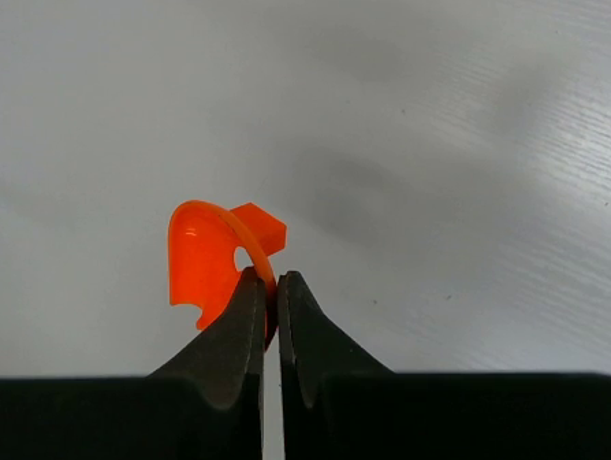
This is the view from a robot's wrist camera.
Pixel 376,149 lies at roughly 0.294 m from the camera.
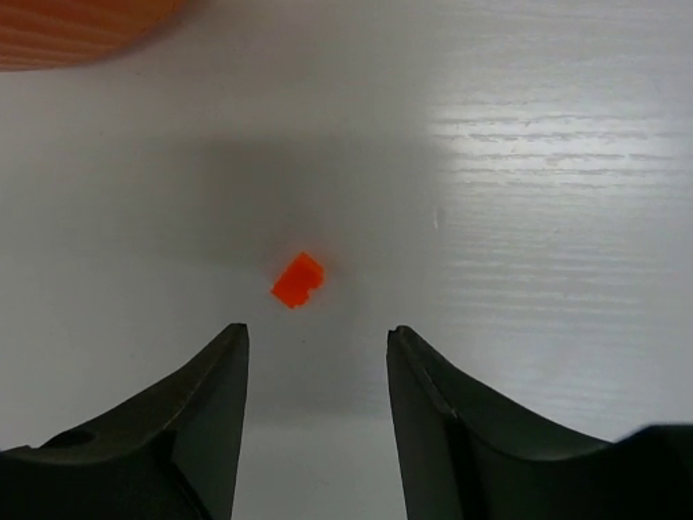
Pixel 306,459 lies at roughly 0.202 m from the camera.
